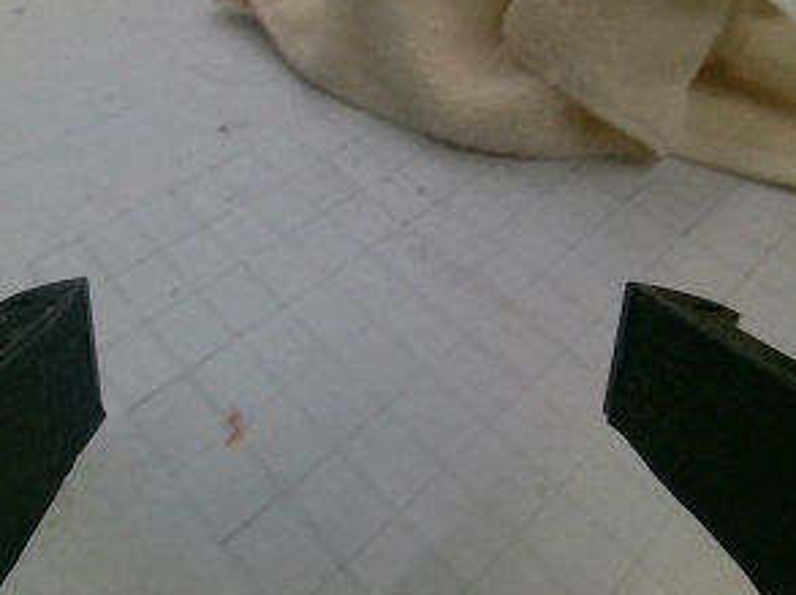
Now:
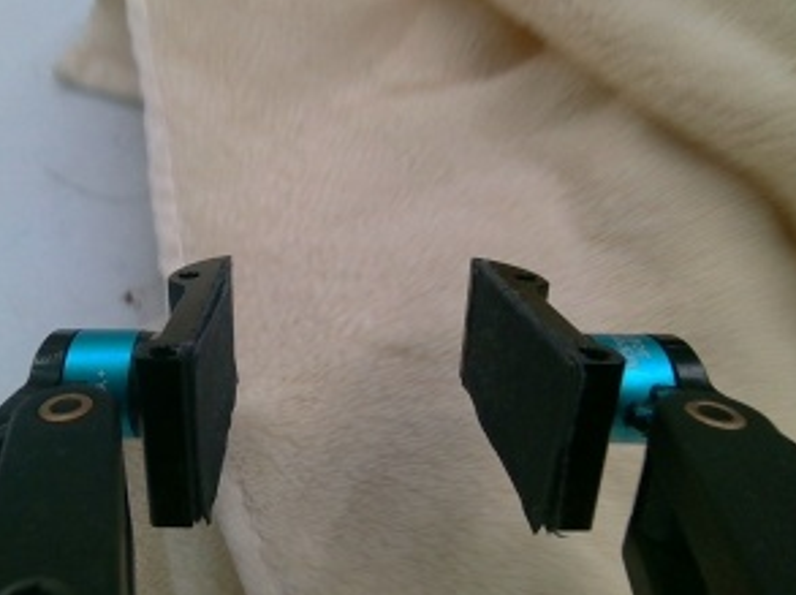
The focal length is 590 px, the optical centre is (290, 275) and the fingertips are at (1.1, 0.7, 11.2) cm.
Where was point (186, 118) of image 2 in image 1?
[300, 42]
